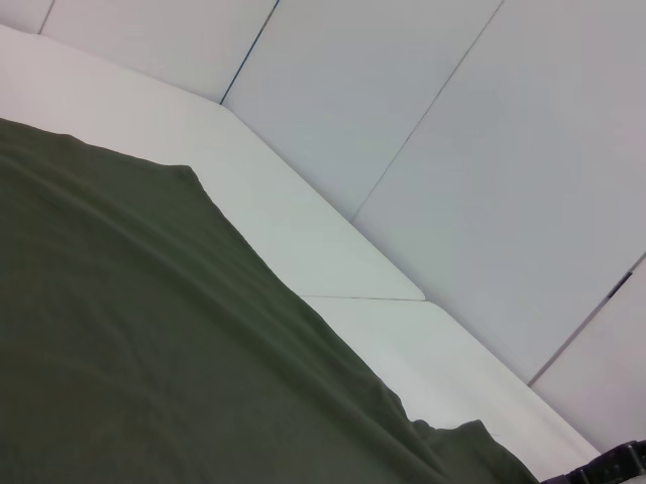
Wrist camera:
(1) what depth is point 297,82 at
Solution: Point 297,82 sits about 1.08 meters away.
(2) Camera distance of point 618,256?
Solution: Point 618,256 sits about 0.77 meters away.
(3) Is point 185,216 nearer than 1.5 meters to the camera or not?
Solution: Yep.
